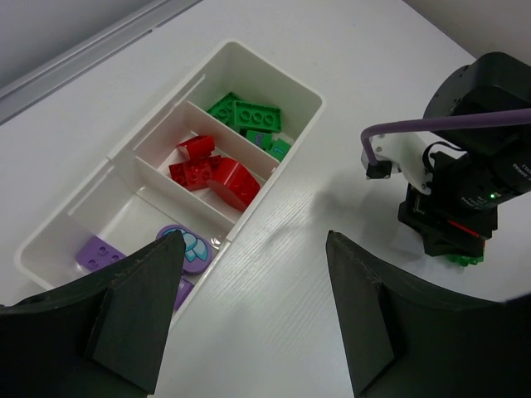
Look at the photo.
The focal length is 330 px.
Query: A hand reaching in from which edge of the photo is less likely to knock the small purple plastic lego brick located at (96, 254), right or left?
Result: right
Query: If you push the small purple plastic lego brick located at (96, 254) toward the centre of the photo, on which side of it are you, left or right?
Result: left
Query: If the photo were read like a map with north at the top, which of the small purple plastic lego brick located at (96, 254) or the green lego located at (251, 116) would be further north?
Result: the green lego
